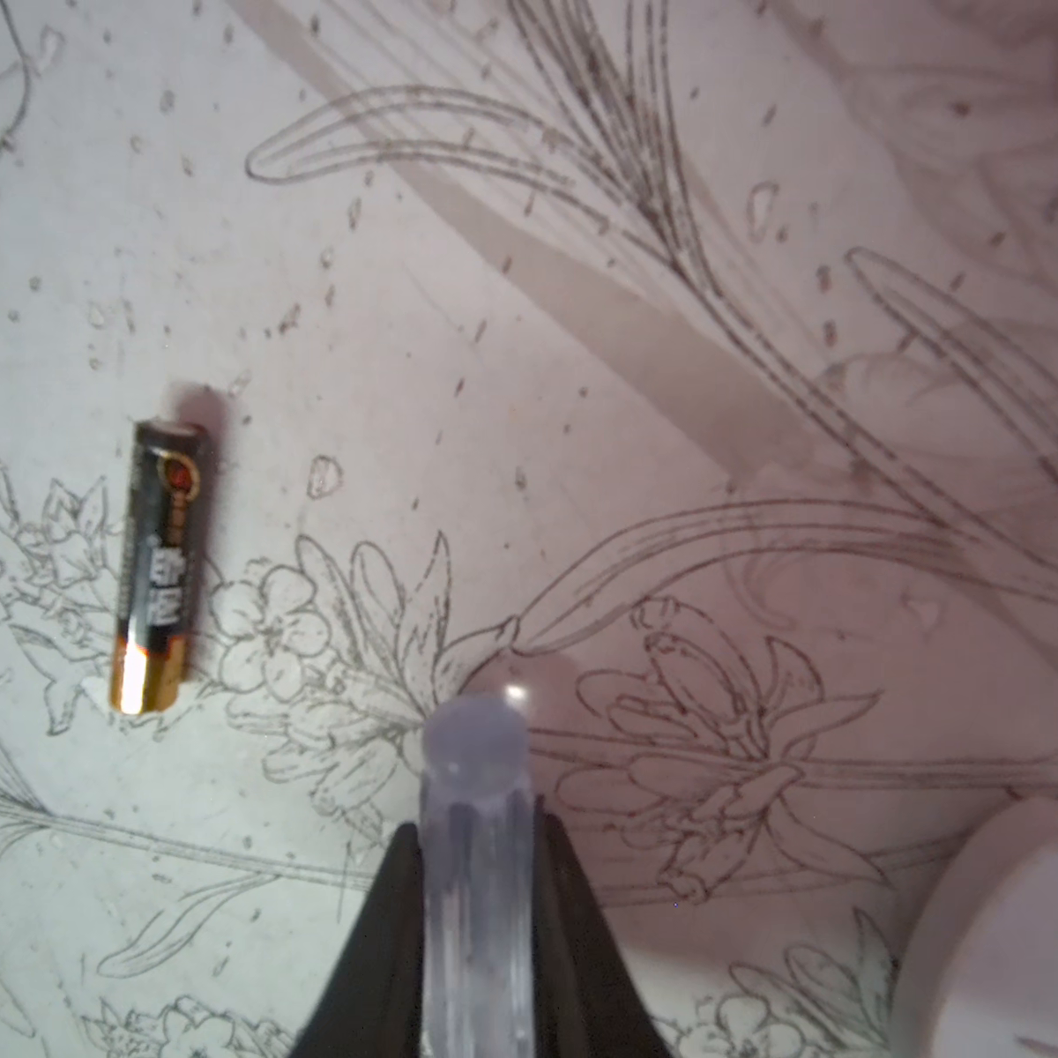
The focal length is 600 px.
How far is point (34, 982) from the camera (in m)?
0.122
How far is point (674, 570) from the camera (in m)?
0.086
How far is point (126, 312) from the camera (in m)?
0.093
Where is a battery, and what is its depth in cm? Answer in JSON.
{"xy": [168, 450], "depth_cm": 8.6}
